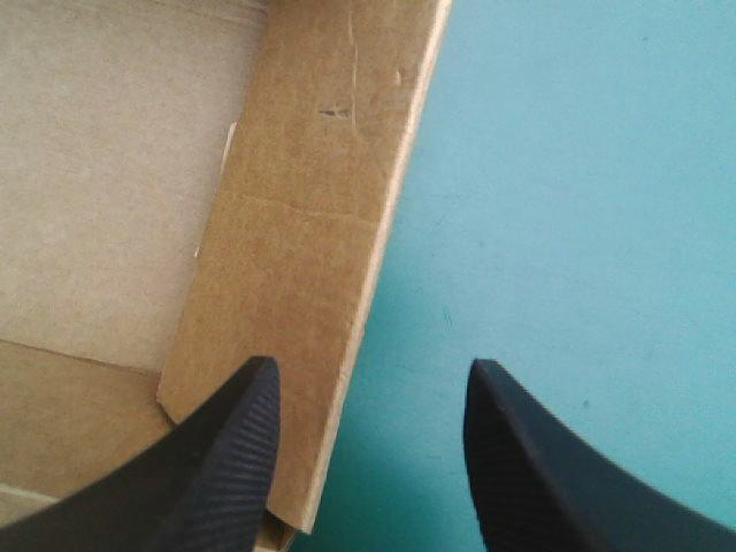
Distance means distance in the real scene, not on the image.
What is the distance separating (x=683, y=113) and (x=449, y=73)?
0.360ft

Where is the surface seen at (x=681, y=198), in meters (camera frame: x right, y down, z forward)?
(0.145, -0.024, 0.265)

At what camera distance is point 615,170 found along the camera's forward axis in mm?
264

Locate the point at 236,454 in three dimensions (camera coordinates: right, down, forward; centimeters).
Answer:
(-2.0, 3.2, 8.8)

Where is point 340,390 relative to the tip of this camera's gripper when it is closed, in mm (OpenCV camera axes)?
(-8, 5, 29)

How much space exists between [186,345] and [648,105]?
0.753ft

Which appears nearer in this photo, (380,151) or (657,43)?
(380,151)

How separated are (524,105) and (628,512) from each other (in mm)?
221

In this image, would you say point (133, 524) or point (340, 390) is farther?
point (340, 390)

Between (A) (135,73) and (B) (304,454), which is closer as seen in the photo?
(B) (304,454)

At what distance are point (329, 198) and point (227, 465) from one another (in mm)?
101

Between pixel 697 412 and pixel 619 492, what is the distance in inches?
9.12

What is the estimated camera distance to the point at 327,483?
25.9 centimetres

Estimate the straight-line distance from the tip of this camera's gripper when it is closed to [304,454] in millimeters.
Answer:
44

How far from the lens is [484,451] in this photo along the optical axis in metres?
0.11

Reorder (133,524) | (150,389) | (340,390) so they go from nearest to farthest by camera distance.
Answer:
(133,524) → (340,390) → (150,389)

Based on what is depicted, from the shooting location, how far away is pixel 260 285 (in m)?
0.19

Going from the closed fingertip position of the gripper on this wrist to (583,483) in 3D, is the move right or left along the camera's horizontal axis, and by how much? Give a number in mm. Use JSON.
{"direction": "right", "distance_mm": 27}

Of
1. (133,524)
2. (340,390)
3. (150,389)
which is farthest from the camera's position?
(150,389)

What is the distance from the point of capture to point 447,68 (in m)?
0.26

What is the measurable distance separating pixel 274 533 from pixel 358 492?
0.349ft

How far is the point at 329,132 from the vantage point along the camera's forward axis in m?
0.18

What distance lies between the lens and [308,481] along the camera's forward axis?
15.2 cm

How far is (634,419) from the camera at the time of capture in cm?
26.5

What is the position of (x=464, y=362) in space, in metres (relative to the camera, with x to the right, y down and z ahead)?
(0.045, 0.052, 0.263)

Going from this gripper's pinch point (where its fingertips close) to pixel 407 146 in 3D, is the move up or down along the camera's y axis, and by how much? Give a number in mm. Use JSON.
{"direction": "up", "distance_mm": 60}

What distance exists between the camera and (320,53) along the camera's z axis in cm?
19.6
